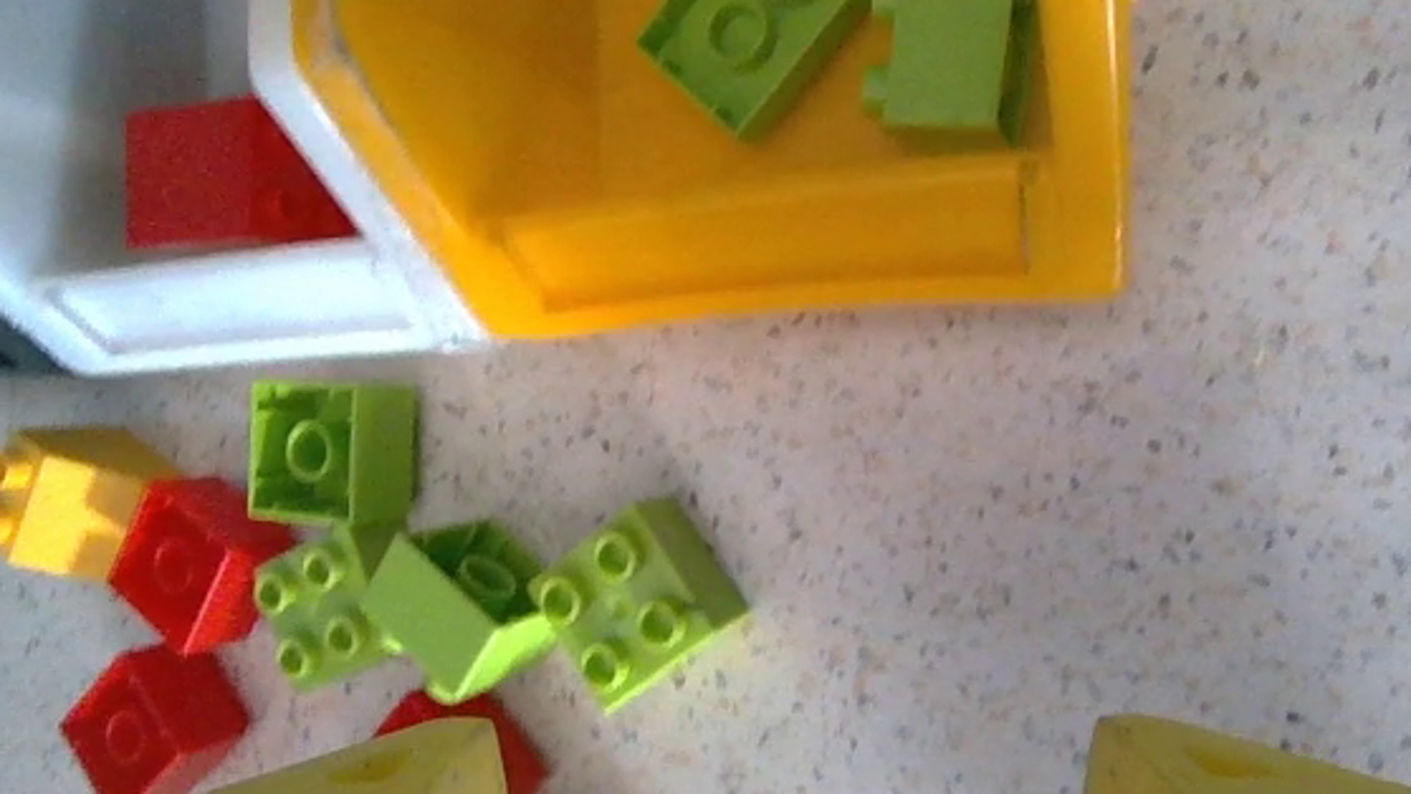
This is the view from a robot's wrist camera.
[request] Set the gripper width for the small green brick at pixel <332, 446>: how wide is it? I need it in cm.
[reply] 3.7 cm
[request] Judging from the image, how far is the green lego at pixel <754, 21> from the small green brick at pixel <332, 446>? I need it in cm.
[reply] 13.1 cm
